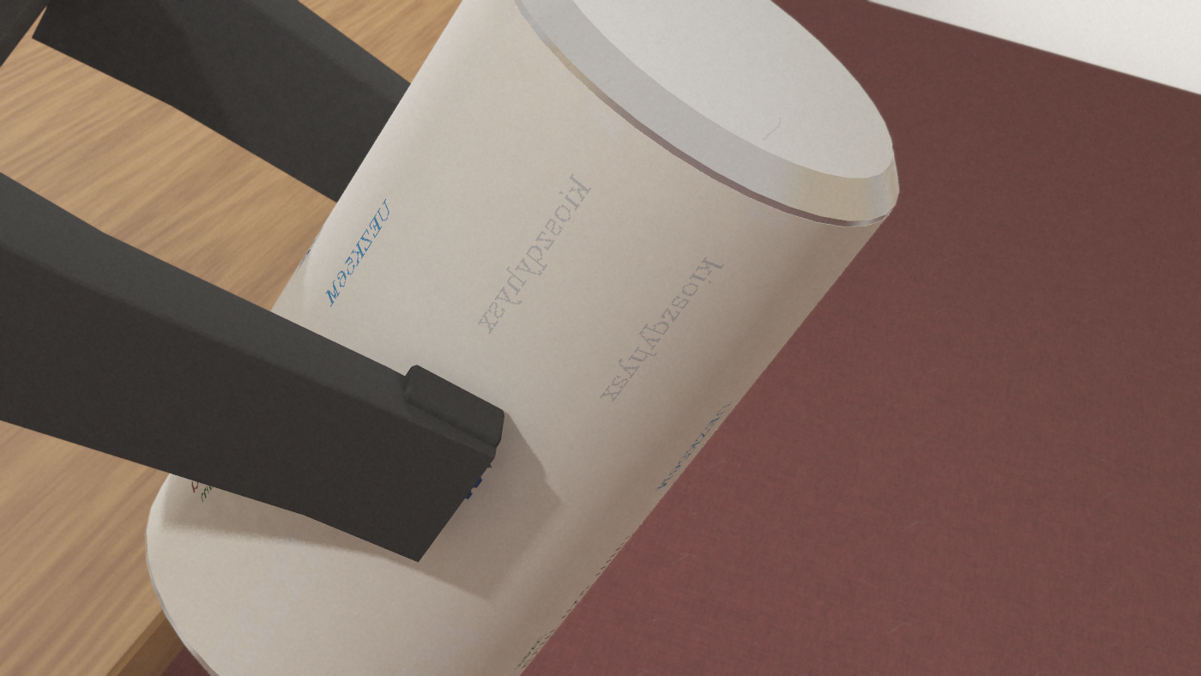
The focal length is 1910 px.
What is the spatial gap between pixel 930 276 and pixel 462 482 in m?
2.782

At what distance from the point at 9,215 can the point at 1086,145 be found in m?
3.827

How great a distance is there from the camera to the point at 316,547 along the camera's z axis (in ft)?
0.905

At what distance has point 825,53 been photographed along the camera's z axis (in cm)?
28.6

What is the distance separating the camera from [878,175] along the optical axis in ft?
0.849

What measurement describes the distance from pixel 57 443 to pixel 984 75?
372.1cm

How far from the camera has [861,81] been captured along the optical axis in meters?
3.936

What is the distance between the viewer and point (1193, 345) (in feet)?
9.760

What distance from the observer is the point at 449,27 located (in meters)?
0.264

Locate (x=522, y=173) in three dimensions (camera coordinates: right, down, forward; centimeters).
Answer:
(-1.0, -2.1, 24.6)

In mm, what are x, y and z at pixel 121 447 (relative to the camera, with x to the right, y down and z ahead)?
(-61, 14, 243)

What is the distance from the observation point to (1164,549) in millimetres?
2310

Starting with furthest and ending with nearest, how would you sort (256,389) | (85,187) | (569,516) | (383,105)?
(85,187) → (383,105) → (569,516) → (256,389)

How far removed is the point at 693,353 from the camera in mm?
257

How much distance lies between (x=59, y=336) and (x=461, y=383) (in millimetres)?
54

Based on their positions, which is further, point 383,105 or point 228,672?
point 383,105

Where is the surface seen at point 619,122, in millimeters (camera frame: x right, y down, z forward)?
(2, -27, 239)

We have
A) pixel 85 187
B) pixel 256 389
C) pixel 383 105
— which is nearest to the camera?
pixel 256 389

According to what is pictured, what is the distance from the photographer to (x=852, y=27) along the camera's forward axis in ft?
14.237

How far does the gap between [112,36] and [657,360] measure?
116 millimetres

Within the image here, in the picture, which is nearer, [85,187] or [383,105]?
[383,105]

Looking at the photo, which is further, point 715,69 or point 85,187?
point 85,187

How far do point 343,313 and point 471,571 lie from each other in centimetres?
4.1
